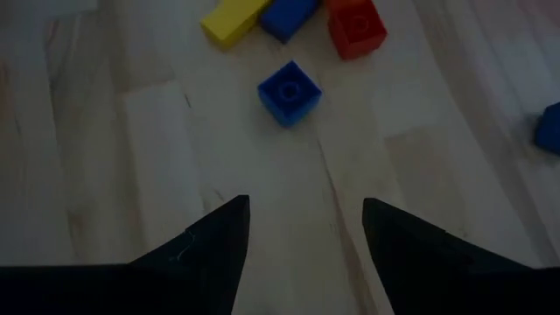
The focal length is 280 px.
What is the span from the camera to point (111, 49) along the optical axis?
0.22 metres

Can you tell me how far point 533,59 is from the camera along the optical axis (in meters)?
0.23

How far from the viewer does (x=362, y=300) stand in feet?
0.61

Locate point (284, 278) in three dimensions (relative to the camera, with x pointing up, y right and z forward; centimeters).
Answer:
(-8.0, 0.2, 18.8)

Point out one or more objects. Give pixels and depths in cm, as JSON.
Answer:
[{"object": "small blue cube", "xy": [289, 91], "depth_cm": 19.7}]

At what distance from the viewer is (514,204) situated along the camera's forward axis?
0.665 feet

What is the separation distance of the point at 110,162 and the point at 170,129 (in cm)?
4.8

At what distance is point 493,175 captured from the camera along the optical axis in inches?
8.14

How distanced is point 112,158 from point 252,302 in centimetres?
14.0

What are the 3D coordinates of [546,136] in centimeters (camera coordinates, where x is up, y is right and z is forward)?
(1.6, 19.2, 20.4)

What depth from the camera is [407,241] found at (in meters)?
0.07

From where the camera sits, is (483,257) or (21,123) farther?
(21,123)

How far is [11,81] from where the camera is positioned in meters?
0.21

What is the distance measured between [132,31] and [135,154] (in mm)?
101

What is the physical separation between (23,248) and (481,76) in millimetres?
356

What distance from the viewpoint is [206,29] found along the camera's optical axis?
213 mm
